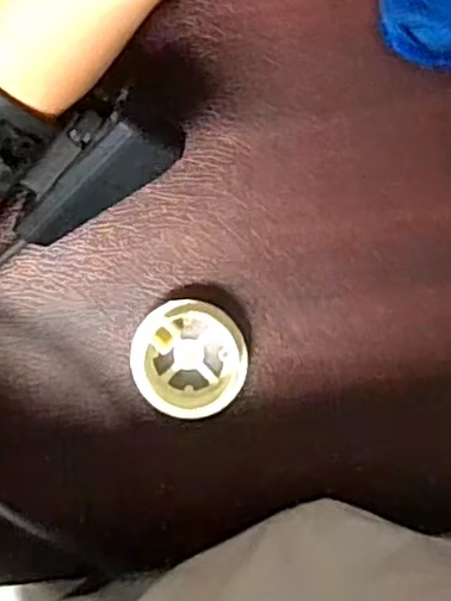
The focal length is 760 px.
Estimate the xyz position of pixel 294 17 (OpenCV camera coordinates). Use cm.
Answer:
(3.2, -12.7, 33.0)

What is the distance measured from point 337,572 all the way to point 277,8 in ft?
0.747

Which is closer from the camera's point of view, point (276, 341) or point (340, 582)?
point (340, 582)

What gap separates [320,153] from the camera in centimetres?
33.7

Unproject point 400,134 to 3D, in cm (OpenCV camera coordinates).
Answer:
(7.6, -7.3, 33.5)

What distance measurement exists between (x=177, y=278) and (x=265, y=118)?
82 millimetres

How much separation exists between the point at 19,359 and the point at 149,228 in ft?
0.276

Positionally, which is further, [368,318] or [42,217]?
[368,318]

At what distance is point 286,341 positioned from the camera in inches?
13.68

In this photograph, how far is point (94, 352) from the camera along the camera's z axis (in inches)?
13.69

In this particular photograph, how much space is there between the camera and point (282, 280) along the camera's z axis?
344mm

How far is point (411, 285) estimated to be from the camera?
1.136 ft

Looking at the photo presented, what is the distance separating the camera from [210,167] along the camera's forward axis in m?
0.336

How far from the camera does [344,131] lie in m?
0.336

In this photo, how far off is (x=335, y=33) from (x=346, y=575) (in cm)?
21.5

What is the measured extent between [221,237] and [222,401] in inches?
2.73

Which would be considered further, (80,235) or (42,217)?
(80,235)

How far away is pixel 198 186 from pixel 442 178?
0.346ft

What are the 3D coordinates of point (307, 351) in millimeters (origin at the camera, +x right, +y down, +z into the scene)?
(35, 21, 349)

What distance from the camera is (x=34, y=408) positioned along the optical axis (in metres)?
0.353

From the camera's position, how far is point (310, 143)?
0.337 meters
